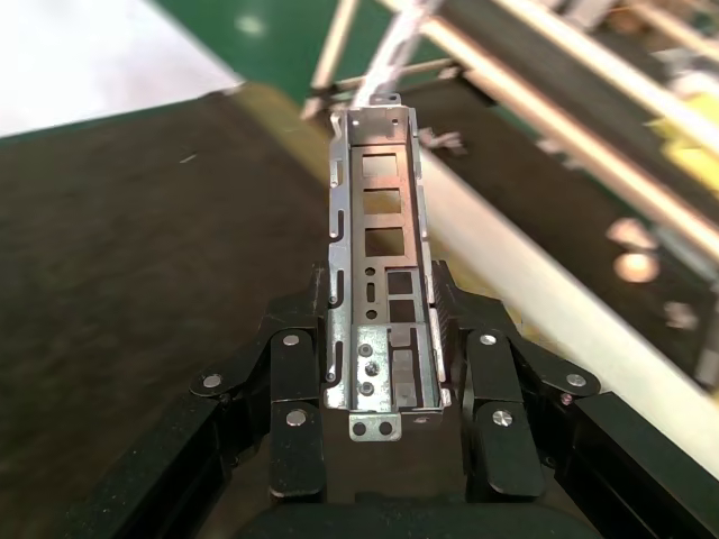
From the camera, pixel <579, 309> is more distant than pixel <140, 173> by 20.3 cm.
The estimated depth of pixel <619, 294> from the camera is 116.3 cm.
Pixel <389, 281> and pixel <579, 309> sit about 40.1 cm from each other.
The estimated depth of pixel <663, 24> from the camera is 130.1 cm.
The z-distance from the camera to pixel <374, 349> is 14.4 cm.
